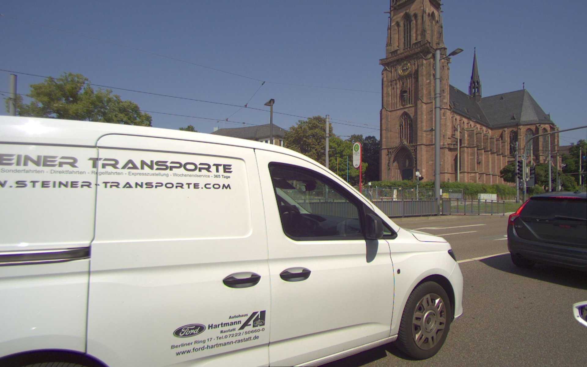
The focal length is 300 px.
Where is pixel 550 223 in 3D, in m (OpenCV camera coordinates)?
(4.22, 0.60, 4.98)

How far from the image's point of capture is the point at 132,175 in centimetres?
159

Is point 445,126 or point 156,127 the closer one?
point 156,127

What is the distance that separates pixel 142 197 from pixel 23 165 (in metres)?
0.54

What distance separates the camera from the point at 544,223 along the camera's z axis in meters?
5.11

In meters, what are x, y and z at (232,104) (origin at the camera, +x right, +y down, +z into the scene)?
(-0.40, -0.50, 1.92)

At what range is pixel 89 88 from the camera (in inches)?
61.0

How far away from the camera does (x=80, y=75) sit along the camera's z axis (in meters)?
1.51

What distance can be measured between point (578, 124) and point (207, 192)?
25087 mm

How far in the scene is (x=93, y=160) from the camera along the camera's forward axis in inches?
61.3

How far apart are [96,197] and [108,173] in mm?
133

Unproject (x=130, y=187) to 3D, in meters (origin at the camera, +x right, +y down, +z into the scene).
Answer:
(-0.86, 0.01, 1.57)

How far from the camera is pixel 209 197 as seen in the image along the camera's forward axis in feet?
6.02

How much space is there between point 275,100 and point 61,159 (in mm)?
1229

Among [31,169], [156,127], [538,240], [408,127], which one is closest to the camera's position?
[31,169]

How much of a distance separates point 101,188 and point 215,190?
57 centimetres

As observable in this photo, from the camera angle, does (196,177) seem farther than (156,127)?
No

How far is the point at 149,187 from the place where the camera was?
1655 millimetres

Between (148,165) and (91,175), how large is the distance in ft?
0.89

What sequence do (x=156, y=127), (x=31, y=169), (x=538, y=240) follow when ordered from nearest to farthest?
(x=31, y=169) < (x=156, y=127) < (x=538, y=240)

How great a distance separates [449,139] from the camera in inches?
2875

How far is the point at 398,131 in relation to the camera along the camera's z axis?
72946mm

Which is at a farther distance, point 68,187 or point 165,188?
point 165,188
